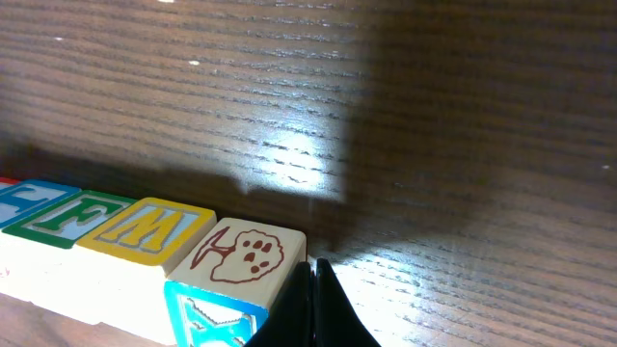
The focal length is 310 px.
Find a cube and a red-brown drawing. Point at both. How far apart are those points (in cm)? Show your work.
Cube: pixel (131, 251), depth ≈ 8.7 cm
Red-brown drawing: pixel (254, 256), depth ≈ 9.0 cm
Gap in the image plane ≈ 3.4 cm
Depth gap = 9.0 - 8.7 = 0.3 cm
Total distance = √(gap in the image plane² + depth gap²) = √(3.4² + 0.3²) = 3.4 cm
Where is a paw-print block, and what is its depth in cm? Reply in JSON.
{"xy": [224, 284], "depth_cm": 8.1}
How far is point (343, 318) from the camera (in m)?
0.06
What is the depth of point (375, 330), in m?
0.11
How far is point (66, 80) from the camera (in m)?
0.10
